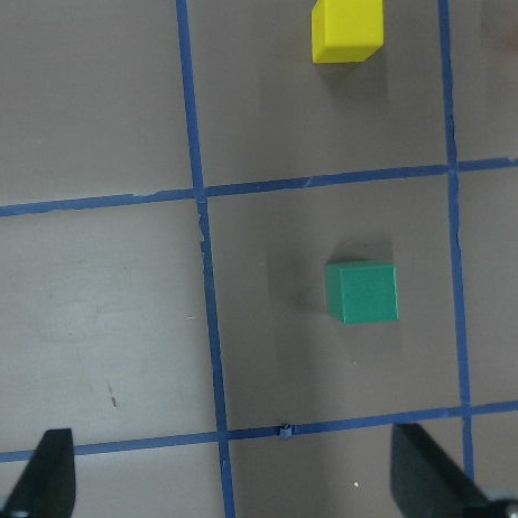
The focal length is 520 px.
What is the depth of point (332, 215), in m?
0.49
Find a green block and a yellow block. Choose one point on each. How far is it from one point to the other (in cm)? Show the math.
Green block: pixel (360, 287), depth ≈ 44.8 cm
Yellow block: pixel (348, 14), depth ≈ 43.2 cm
Gap across the image ≈ 22.9 cm
Depth gap = 44.8 − 43.2 = 1.6 cm
Total distance = √(gap across the image² + depth gap²) = √(22.9² + 1.6²) = 23.0 cm
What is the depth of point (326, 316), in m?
0.50
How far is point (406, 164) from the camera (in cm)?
49.1
